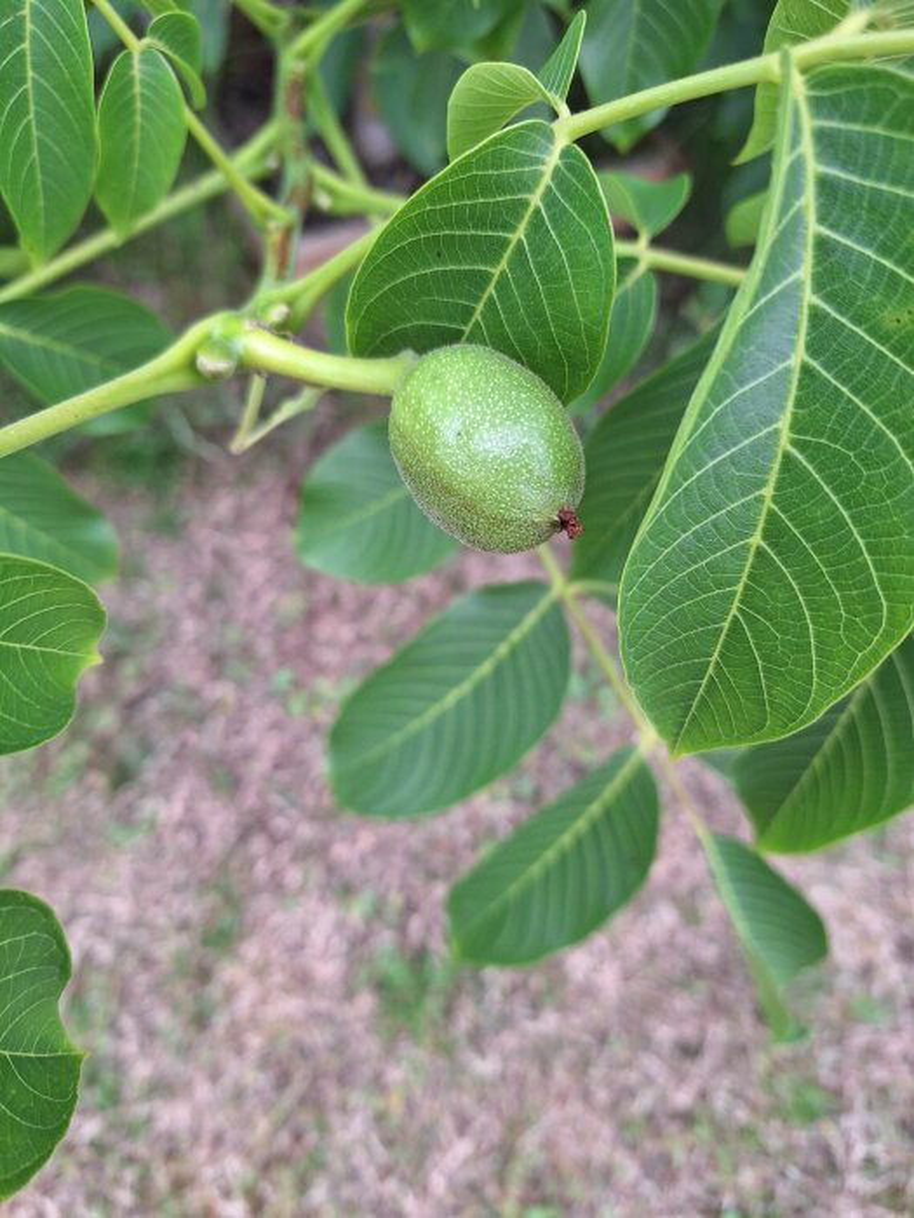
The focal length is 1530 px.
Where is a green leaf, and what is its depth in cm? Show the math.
Pixel: (497, 261)
Endpoints: (347, 321), (608, 216)
Size in the image = √((608 - 347)² + (321 - 216)²) = 281 px
Actual size ≈ 4.7 cm
Distance from the camera = focal length · actual size / size in the image = 1530 · 4.7 / 281 = 25.6 cm
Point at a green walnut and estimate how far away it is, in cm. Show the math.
Pixel: (486, 449)
Endpoints: (418, 361), (570, 536)
Size in the image = √((570 - 418)² + (536 - 361)²) = 232 px
Actual size ≈ 3.9 cm
Distance from the camera = focal length · actual size / size in the image = 1530 · 3.9 / 232 = 25.7 cm
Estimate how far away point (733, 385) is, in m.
0.23
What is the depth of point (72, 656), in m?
0.28
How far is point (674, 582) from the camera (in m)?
0.23
